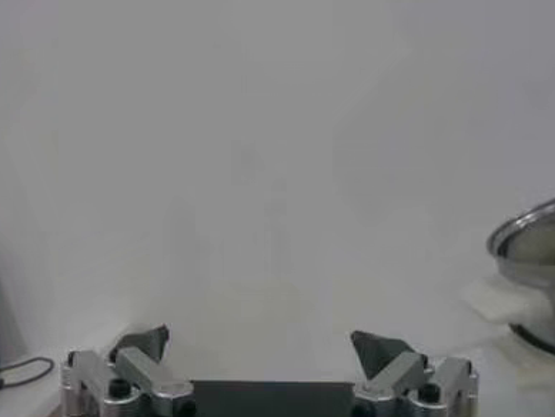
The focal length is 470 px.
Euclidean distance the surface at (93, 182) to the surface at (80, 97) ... 0.139 metres.
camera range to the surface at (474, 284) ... 0.433 metres.
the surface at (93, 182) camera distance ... 0.763 metres.
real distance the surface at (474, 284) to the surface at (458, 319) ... 0.324 metres.
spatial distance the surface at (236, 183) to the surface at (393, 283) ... 0.287 metres.
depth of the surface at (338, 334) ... 0.747 metres.
